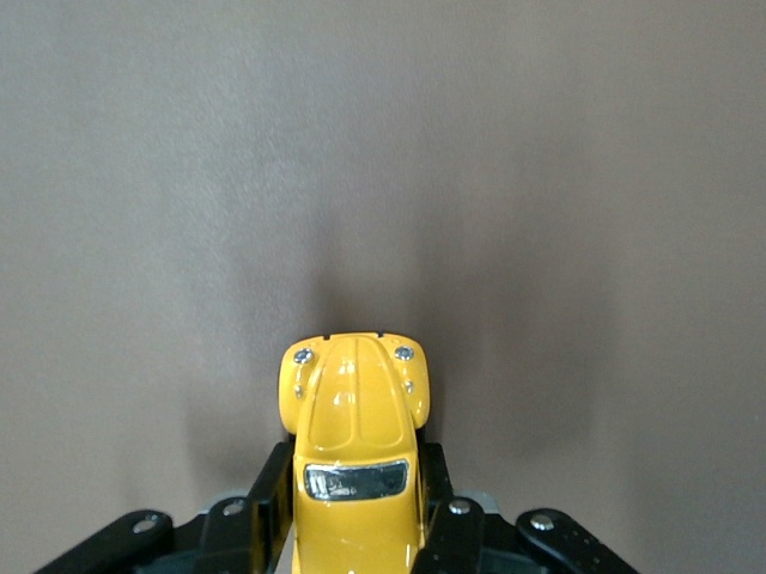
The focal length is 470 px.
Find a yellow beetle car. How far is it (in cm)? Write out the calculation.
Location: (354, 400)
Edge pixels: (295, 453), (417, 453)
Size in pixels = 417 - 295 = 122 px
True size ≈ 3.5 cm
Depth = focal length · true size / size in pixels = 470 · 3.5 / 122 = 13.5 cm
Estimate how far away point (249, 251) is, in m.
0.154
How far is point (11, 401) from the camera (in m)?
0.153
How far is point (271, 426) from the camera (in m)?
0.160
